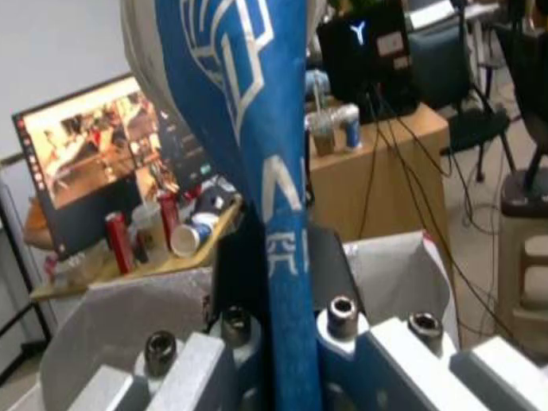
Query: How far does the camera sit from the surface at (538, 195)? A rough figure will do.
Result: ~147 centimeters
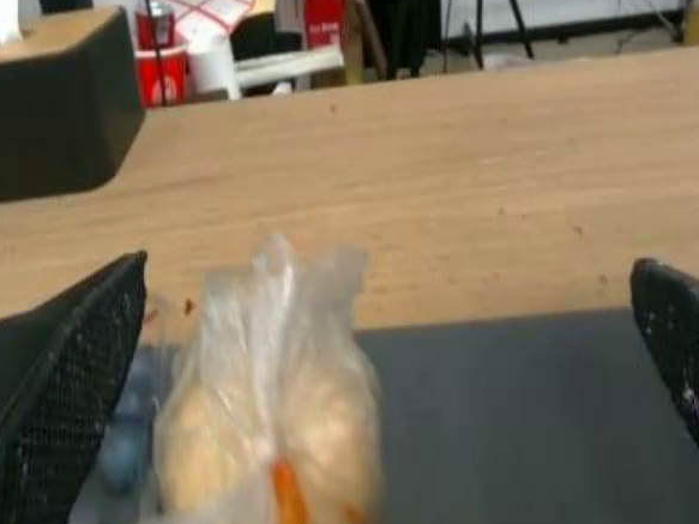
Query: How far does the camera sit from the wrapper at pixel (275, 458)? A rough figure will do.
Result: ~18 centimeters
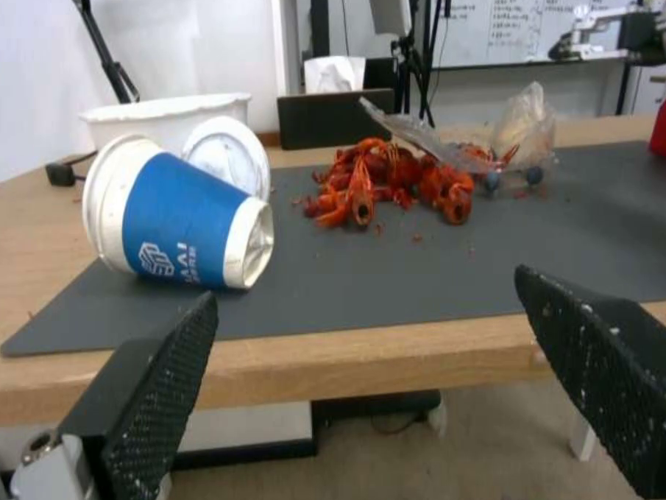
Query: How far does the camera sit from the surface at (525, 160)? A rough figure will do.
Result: ~46 centimeters
